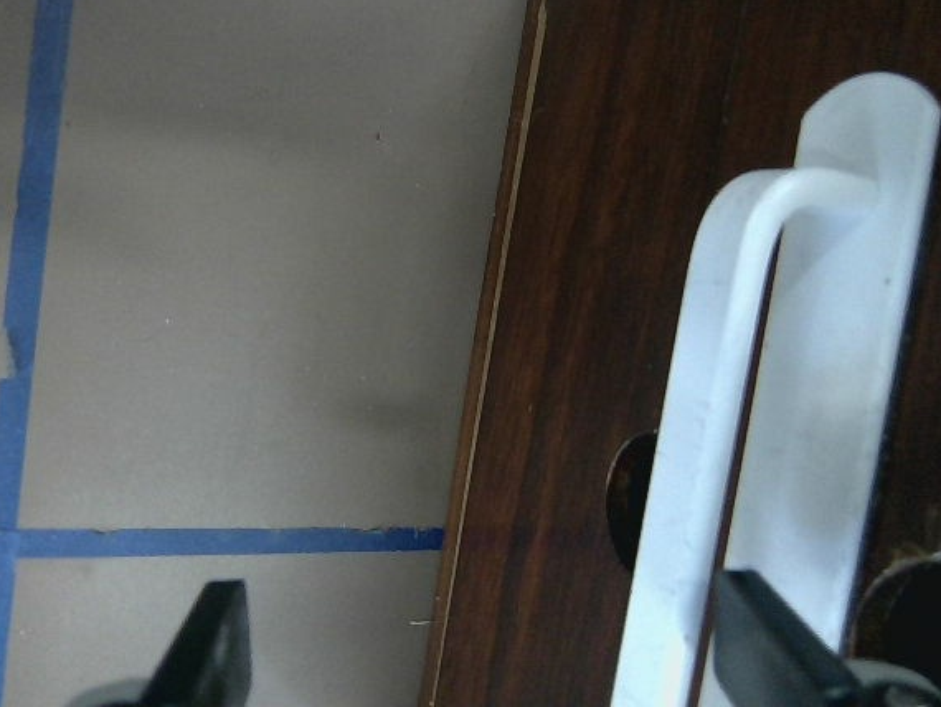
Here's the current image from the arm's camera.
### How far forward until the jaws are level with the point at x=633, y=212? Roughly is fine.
3 inches

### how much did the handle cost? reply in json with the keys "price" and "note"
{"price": null, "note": "can't tell the price from a photo"}

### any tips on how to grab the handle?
close the fingers around the raised bar from either side, keeping clear of the flat plate behind it.

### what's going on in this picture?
a gripper's dark fingers are near a dark brown wood panel with a long white handle, next to a plain greyish surface marked with blue tape.

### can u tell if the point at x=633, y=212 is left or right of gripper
Right

